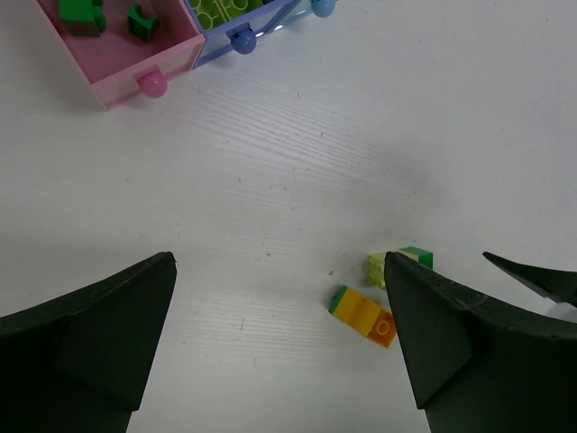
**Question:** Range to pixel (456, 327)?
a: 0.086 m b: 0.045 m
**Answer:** a: 0.086 m

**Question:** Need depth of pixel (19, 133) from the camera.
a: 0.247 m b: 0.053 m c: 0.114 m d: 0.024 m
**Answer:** a: 0.247 m

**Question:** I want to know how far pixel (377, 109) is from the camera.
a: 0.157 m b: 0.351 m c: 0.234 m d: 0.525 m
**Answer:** b: 0.351 m

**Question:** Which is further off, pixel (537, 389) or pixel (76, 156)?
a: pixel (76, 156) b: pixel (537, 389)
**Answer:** a: pixel (76, 156)

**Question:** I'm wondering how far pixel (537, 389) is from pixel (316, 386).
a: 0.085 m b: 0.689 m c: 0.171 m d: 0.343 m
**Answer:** d: 0.343 m

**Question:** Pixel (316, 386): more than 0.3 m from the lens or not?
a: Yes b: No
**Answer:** a: Yes

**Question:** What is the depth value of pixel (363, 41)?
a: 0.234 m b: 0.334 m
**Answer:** b: 0.334 m

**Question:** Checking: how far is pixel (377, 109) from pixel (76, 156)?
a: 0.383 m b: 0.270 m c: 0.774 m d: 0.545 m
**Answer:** b: 0.270 m

